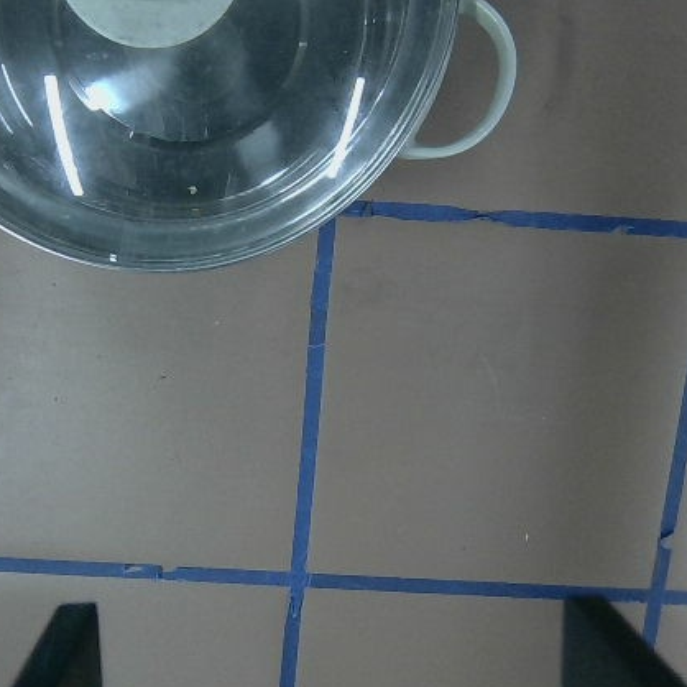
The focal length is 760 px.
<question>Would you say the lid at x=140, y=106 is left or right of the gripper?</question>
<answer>Hmm, left.</answer>
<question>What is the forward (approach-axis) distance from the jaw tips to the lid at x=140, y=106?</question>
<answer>273 millimetres from the fingertips.</answer>
